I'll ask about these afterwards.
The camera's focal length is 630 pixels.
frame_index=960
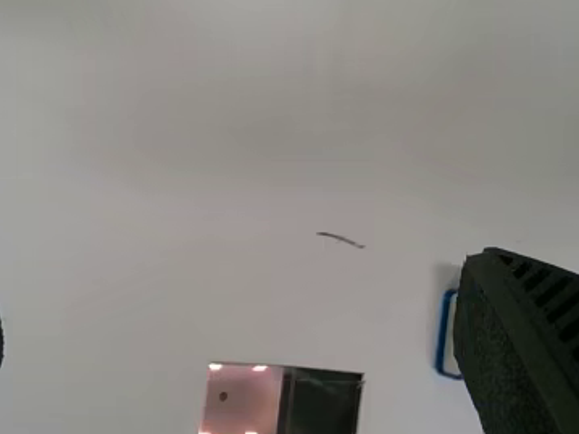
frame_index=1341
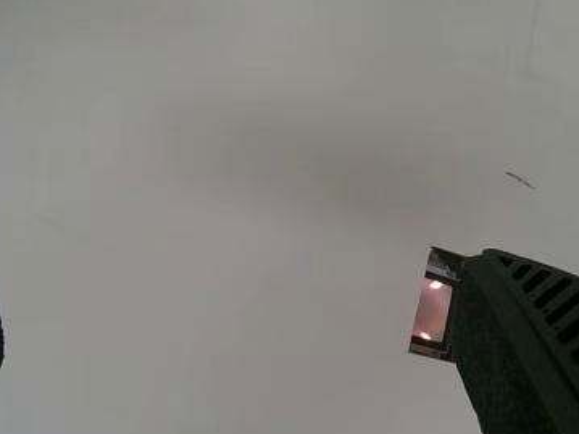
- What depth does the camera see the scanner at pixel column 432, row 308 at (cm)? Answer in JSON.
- {"result_cm": 35.0}
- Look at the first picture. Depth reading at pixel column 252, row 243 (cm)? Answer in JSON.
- {"result_cm": 25.5}
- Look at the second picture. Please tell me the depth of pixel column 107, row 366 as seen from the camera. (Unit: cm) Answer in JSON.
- {"result_cm": 28.6}
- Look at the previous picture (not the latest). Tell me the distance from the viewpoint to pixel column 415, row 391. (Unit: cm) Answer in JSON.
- {"result_cm": 28.5}
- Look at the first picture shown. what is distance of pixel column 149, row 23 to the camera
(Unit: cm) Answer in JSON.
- {"result_cm": 23.9}
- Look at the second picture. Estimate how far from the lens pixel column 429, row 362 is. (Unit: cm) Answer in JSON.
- {"result_cm": 34.6}
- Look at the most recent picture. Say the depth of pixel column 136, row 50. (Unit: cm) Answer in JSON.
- {"result_cm": 30.4}
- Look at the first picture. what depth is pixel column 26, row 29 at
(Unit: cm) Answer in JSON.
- {"result_cm": 22.1}
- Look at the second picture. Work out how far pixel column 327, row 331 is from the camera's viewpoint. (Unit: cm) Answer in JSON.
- {"result_cm": 32.7}
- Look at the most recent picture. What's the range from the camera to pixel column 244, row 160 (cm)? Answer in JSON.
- {"result_cm": 31.9}
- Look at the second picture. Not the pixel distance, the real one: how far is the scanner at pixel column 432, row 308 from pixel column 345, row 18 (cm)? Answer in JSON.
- {"result_cm": 16.7}
